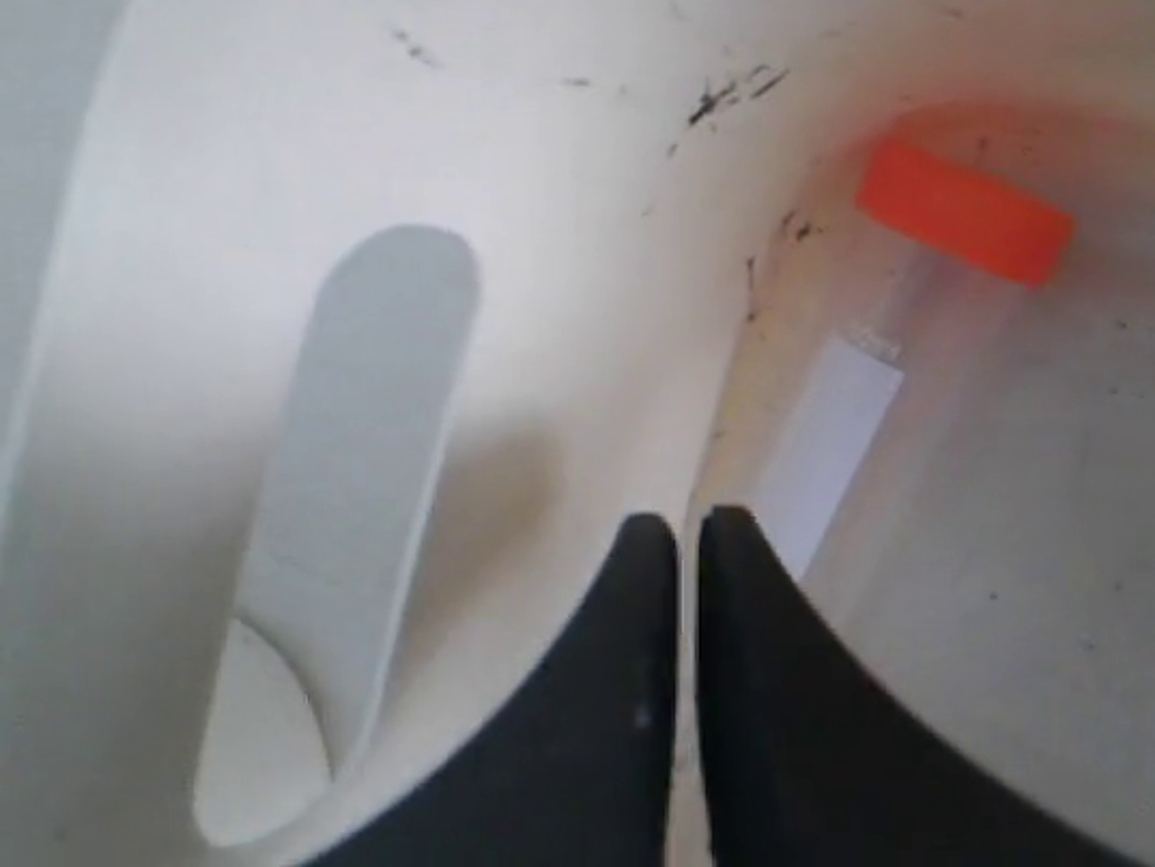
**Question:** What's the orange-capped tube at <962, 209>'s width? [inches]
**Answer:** approximately 0.6 inches

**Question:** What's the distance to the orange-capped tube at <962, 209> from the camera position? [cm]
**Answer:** approximately 17.4 centimetres

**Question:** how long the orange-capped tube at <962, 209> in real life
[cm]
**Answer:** approximately 3.7 centimetres

